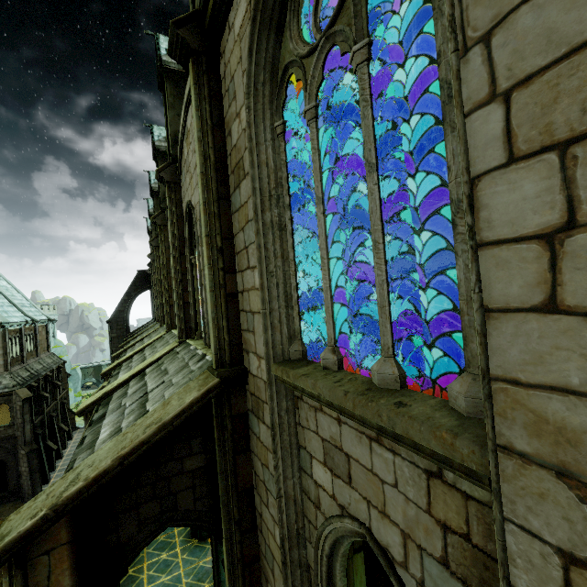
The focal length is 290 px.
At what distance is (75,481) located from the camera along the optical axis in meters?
4.15

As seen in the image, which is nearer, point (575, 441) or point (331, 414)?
point (575, 441)

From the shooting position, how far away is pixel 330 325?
3.55 m

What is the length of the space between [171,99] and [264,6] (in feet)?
26.9

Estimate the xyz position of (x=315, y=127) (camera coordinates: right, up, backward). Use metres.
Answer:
(0.26, 2.03, -3.57)

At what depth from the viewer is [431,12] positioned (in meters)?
4.96

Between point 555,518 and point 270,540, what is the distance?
486 cm

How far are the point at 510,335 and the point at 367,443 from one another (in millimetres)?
2029

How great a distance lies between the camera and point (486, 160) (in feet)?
4.90

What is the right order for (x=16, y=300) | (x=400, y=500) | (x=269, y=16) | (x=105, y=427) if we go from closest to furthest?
1. (x=400, y=500)
2. (x=269, y=16)
3. (x=105, y=427)
4. (x=16, y=300)

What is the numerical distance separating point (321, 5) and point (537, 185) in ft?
11.6

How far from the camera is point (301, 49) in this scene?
3.70m

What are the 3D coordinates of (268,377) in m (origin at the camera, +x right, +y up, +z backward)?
(-0.38, -1.26, -4.39)

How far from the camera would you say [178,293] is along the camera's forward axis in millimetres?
10641

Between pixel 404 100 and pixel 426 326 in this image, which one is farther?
pixel 426 326

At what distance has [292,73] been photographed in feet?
13.1

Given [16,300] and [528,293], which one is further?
[16,300]

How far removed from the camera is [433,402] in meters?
2.28

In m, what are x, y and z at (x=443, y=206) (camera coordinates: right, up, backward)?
(3.95, 2.28, -7.73)

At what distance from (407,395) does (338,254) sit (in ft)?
12.2

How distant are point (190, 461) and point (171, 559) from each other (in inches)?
302

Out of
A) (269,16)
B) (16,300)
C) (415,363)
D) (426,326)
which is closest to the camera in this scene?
(269,16)

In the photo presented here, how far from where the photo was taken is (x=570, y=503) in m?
1.29
